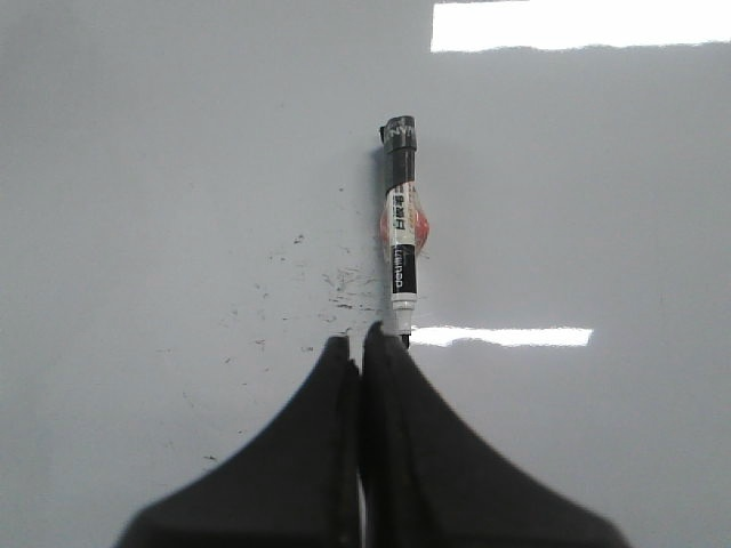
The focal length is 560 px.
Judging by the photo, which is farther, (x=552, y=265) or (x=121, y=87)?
(x=121, y=87)

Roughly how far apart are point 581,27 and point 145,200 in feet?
1.00

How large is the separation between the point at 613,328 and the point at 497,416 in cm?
8.8

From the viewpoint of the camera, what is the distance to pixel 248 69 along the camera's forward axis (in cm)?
37.1

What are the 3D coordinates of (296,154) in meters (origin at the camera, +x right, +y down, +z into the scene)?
(-0.045, -0.060, 0.359)

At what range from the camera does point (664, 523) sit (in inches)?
12.34

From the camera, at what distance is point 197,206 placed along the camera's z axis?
0.35m

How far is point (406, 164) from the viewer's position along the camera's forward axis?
0.33m

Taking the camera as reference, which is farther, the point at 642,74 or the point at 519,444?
the point at 642,74

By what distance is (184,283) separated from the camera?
0.34m

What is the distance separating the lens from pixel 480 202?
1.156ft

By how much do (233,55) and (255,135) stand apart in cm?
5.9

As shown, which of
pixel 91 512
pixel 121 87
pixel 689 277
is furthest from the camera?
pixel 121 87

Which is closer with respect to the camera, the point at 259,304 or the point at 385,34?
the point at 259,304

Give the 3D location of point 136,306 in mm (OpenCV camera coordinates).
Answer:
(-138, 35, 338)

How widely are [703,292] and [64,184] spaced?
39.8 cm

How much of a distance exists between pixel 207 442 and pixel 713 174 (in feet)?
1.15

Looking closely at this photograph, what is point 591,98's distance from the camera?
366mm

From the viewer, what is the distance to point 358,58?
0.37m

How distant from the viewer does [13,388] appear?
0.33 meters

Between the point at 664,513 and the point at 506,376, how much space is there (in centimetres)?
11.2

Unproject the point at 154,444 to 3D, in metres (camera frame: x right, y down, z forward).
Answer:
(-0.121, 0.112, 0.322)

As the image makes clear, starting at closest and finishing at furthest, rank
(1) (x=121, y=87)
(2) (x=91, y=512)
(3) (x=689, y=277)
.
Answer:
(2) (x=91, y=512) → (3) (x=689, y=277) → (1) (x=121, y=87)
